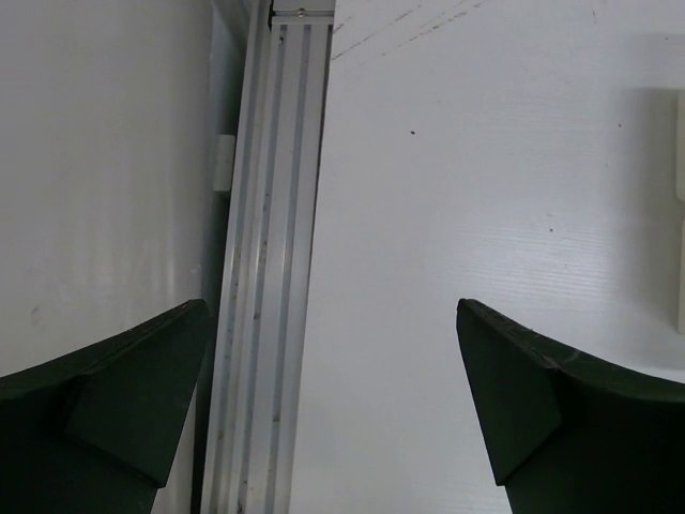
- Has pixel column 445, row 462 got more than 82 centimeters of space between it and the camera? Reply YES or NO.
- NO
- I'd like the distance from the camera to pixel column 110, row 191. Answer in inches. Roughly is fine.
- Roughly 19 inches.
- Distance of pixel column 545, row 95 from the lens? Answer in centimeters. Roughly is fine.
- It's roughly 45 centimeters from the lens.
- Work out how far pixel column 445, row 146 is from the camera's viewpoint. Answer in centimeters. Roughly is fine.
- Roughly 45 centimeters.
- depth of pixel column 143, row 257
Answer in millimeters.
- The camera is 469 millimeters from pixel column 143, row 257.
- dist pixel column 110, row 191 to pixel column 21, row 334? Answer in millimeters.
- Best guess: 184 millimeters.
